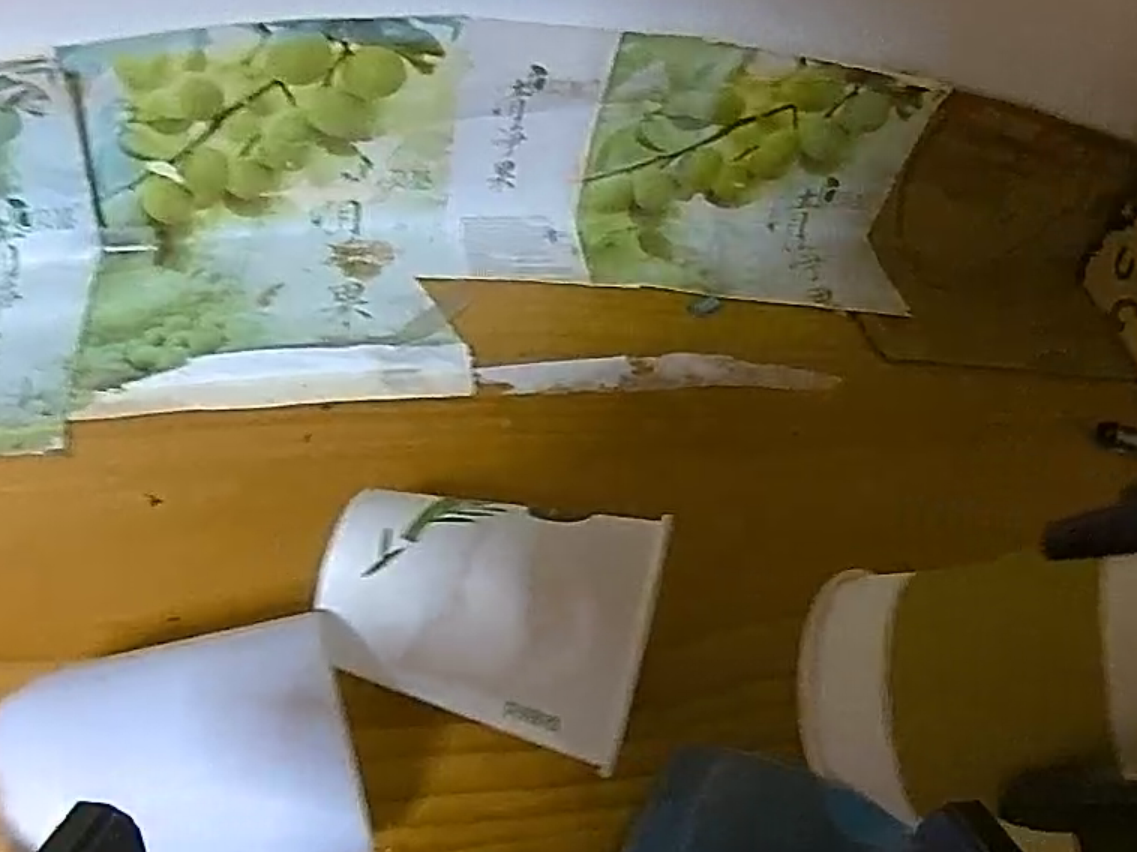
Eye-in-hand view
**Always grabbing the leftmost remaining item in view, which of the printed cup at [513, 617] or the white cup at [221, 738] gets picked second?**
the printed cup

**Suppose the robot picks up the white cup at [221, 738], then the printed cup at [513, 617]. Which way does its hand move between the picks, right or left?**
right

